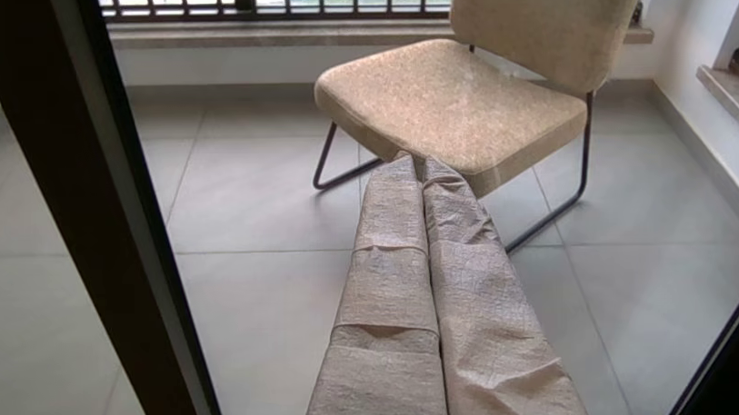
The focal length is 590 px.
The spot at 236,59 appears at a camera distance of 2.21 meters.
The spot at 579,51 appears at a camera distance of 1.55 meters.
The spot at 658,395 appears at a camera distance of 1.34 meters.
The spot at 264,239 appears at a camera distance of 1.74 meters.
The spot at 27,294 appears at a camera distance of 1.58 meters.
